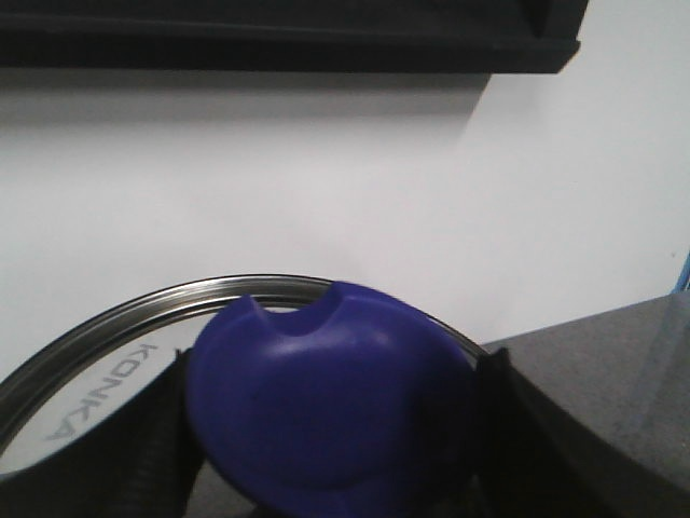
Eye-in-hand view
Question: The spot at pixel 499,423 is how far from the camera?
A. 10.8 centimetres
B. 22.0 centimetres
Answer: A

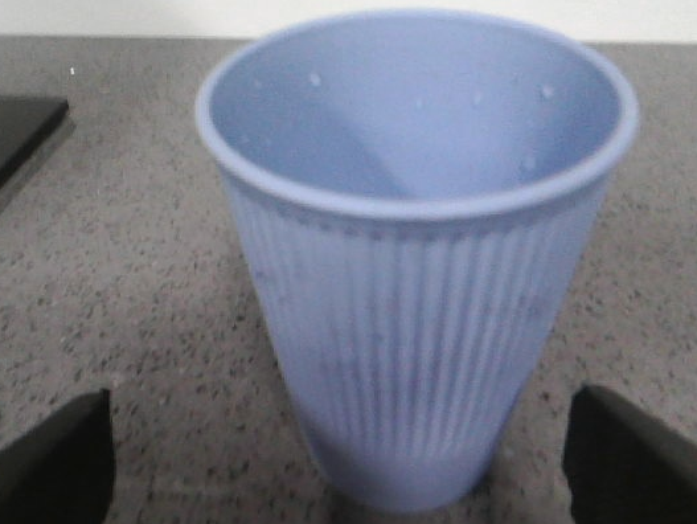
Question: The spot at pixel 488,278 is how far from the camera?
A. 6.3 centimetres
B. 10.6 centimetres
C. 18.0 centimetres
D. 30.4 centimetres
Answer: B

